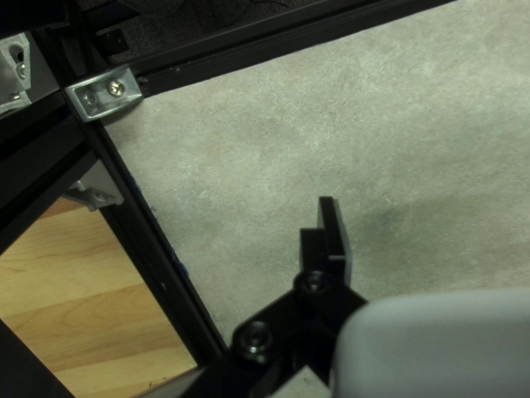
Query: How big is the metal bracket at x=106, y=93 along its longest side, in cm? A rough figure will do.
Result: 3
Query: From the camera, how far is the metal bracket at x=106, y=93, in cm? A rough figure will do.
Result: 21
